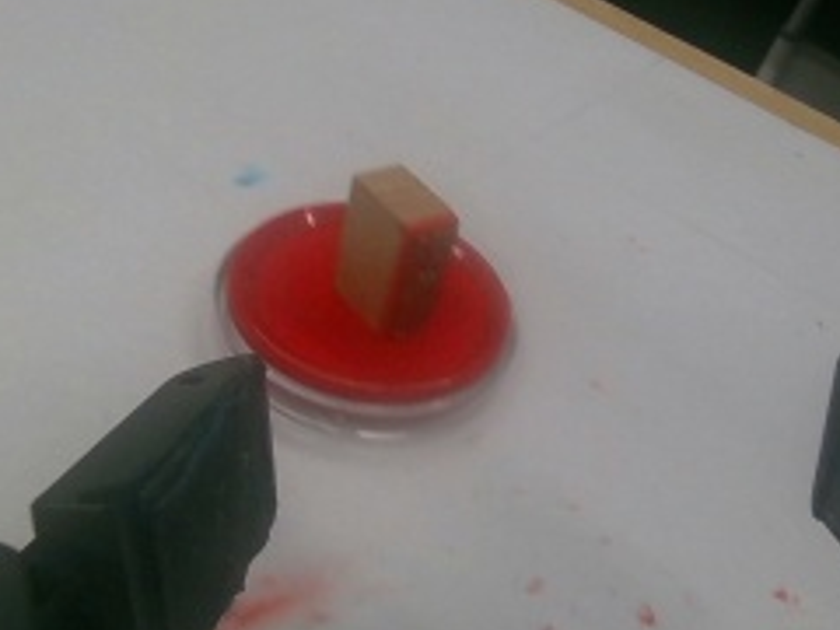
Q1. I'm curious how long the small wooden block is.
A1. 1.5 inches

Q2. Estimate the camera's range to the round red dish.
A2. 7.4 inches

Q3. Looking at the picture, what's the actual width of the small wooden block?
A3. 1.0 inches

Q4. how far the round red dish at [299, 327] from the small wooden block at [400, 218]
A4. 1.5 inches

